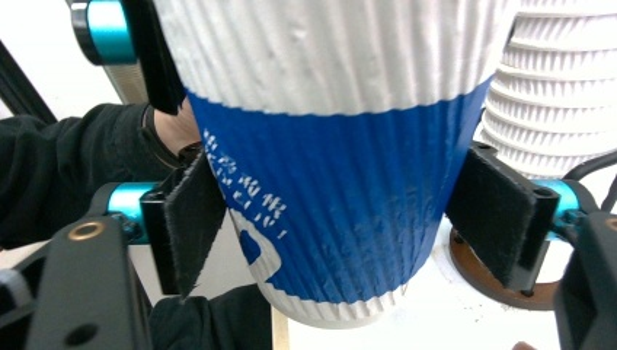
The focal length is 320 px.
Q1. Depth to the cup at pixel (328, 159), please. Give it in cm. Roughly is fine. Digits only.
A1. 7

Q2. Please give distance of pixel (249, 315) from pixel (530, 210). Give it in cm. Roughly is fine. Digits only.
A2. 36

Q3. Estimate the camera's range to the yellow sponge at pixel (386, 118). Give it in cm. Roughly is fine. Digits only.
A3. not in view

